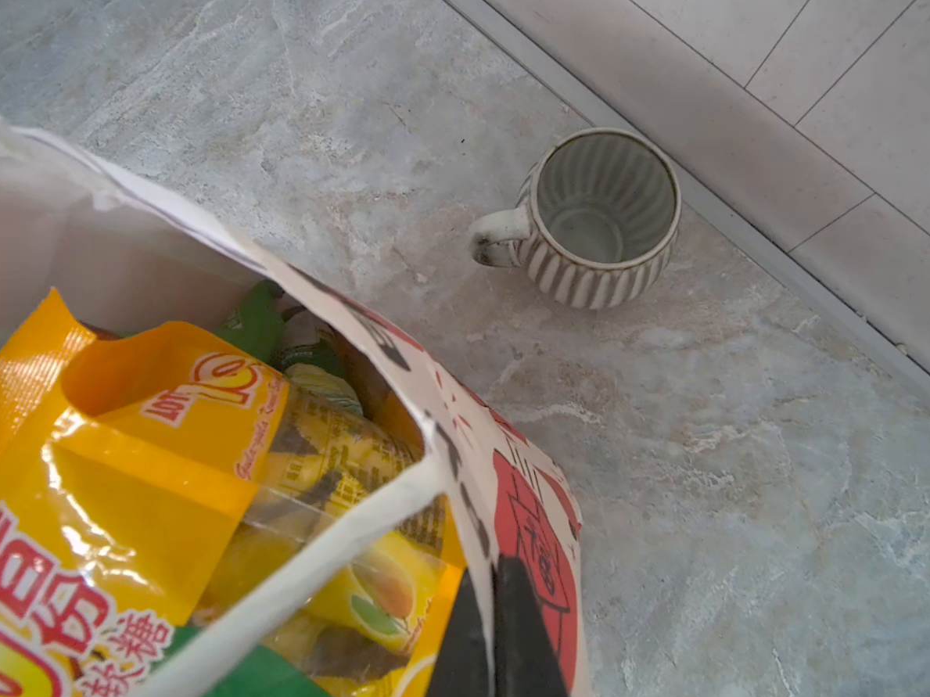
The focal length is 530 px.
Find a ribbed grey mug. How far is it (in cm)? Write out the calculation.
Position in the image: (575, 260)
Endpoints: (533, 280), (664, 156)
Apparent size = √((664 - 533)² + (280 - 156)²) = 180 px
True size ≈ 10.4 cm
Distance = focal length · true size / apparent size = 530 · 10.4 / 180 = 30.6 cm
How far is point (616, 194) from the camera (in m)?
0.348
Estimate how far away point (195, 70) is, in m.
0.407
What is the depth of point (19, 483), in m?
0.130
